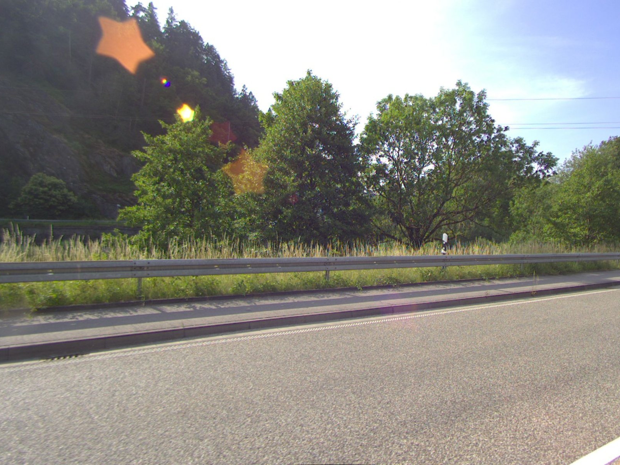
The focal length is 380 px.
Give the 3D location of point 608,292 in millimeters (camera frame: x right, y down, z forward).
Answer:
(8262, 1589, 10022)

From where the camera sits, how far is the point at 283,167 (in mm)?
20061

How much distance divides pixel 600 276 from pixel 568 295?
4.82 m

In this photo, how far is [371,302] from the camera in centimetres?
770

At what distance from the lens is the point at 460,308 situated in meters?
7.68

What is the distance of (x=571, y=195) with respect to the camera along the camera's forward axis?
27970 millimetres

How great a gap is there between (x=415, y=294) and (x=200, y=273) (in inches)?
185

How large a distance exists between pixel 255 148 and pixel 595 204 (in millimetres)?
23947

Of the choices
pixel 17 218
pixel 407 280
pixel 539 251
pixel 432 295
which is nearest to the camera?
pixel 432 295

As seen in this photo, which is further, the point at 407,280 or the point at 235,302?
the point at 407,280

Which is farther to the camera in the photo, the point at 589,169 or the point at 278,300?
the point at 589,169

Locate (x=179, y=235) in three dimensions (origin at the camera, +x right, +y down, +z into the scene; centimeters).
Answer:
(-765, 18, 2302)

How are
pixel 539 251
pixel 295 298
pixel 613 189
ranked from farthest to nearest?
pixel 613 189, pixel 539 251, pixel 295 298

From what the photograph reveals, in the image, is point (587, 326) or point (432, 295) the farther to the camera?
point (432, 295)

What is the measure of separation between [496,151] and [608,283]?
13.0 metres

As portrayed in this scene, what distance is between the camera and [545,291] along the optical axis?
33.5 feet

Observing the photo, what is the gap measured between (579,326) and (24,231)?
72.8m

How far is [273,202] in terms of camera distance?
18412mm

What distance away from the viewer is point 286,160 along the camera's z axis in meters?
18.9

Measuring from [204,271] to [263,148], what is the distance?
46.8 ft

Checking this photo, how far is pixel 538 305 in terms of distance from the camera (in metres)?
8.09

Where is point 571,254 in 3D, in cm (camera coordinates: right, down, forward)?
(1056, 84, 1470)

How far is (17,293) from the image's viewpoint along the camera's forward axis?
21.2 feet
